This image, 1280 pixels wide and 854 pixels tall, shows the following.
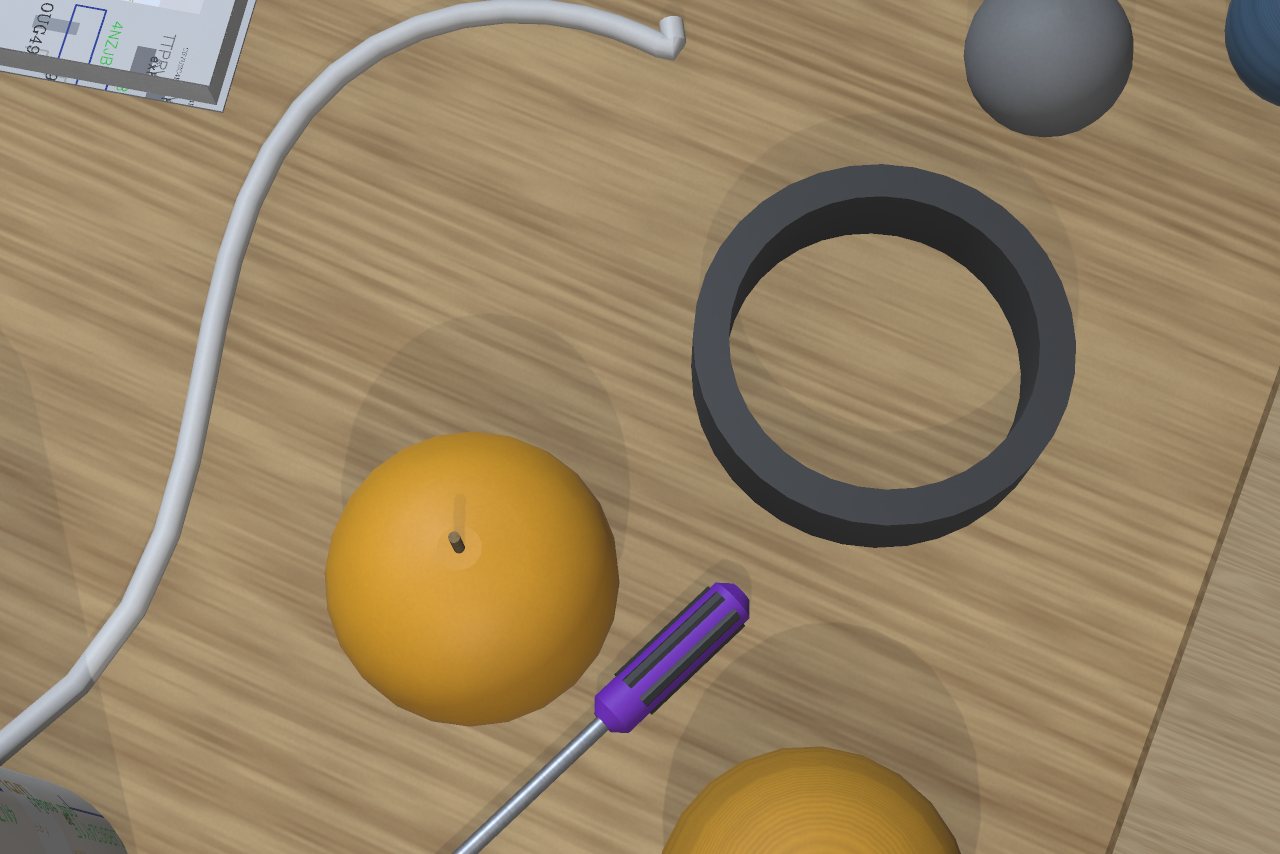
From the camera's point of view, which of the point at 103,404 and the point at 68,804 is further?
the point at 103,404

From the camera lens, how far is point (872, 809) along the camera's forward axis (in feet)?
1.219

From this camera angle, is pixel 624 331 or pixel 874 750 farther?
pixel 624 331

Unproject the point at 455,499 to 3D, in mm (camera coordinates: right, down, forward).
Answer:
(-40, 16, 389)

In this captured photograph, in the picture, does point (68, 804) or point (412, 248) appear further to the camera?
point (412, 248)

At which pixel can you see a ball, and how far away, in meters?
(1048,62), 0.442 meters

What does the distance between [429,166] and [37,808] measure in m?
0.196

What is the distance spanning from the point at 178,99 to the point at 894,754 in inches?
10.07

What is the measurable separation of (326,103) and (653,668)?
0.583 feet

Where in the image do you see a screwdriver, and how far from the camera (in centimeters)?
(636, 690), 42.5 centimeters

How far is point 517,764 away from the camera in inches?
17.03

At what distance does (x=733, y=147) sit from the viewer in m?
0.479

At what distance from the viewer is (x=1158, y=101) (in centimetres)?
48.2

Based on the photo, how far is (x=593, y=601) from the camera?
396mm

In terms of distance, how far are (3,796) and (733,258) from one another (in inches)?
8.22

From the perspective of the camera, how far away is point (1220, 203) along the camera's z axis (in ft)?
1.552

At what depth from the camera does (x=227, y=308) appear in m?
0.462

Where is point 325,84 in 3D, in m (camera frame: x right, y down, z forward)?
(-0.084, -0.092, 0.478)

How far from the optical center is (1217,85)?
0.483 meters
